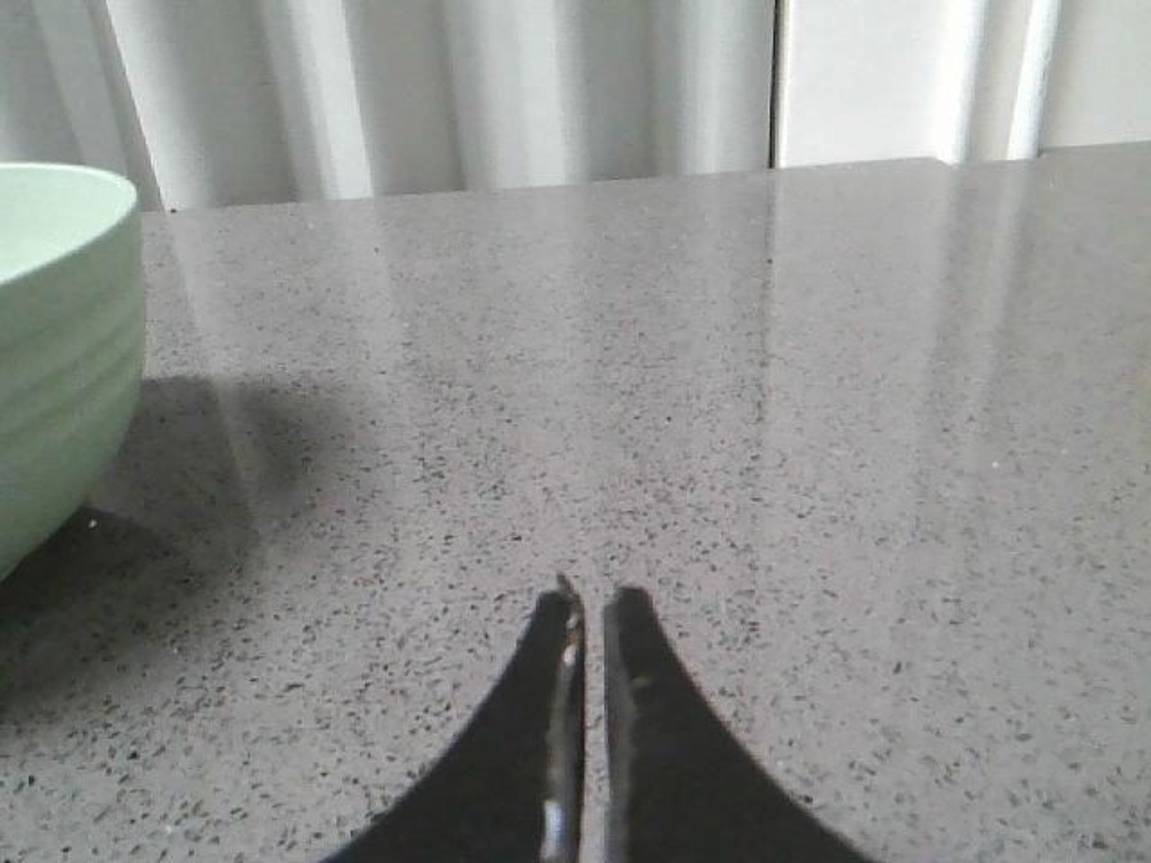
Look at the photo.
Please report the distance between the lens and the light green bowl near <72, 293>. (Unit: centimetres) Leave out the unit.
20.6
